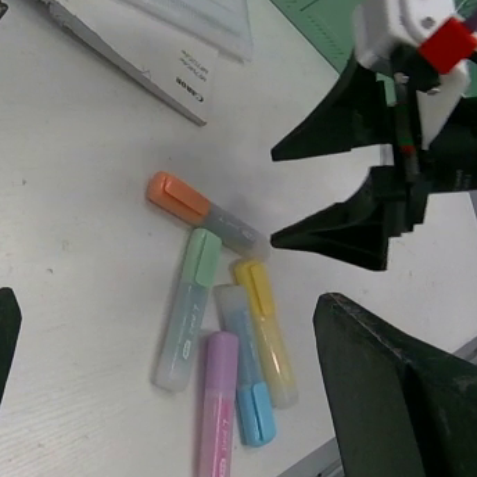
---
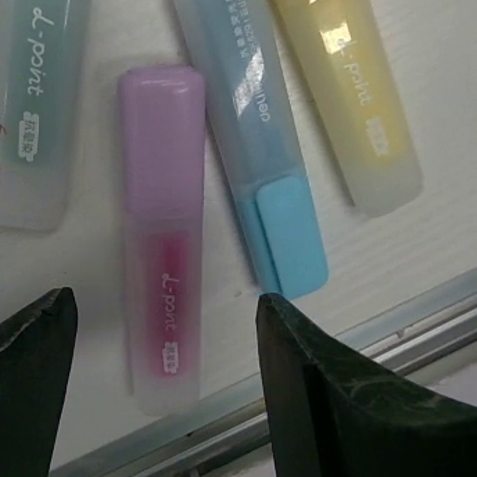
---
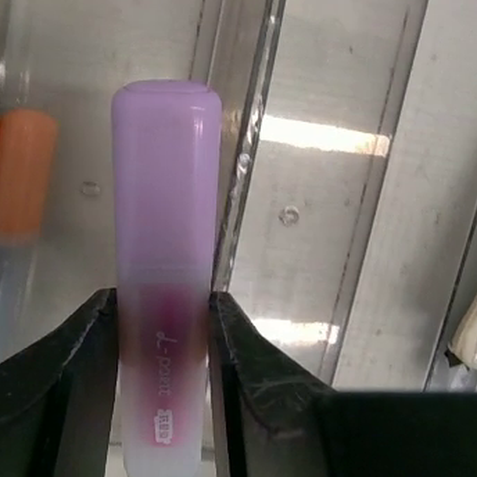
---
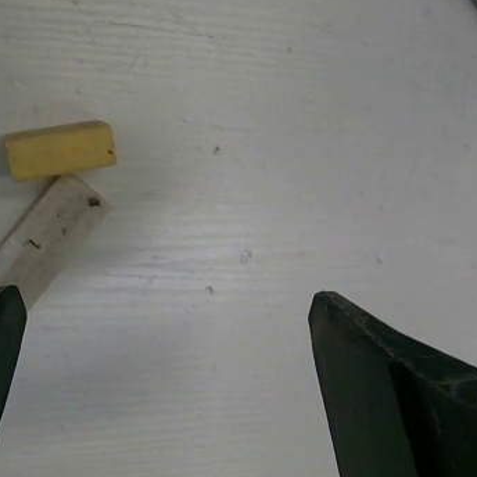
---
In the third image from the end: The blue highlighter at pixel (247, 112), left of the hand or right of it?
right
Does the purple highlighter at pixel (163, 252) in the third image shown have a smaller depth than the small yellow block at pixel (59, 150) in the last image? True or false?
true
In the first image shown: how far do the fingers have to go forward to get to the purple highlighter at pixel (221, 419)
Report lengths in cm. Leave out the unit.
5.9
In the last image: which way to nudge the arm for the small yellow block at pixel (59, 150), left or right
left
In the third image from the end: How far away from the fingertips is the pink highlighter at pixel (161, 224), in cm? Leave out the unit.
2.3
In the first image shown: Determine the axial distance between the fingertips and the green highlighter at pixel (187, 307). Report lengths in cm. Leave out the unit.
12.1
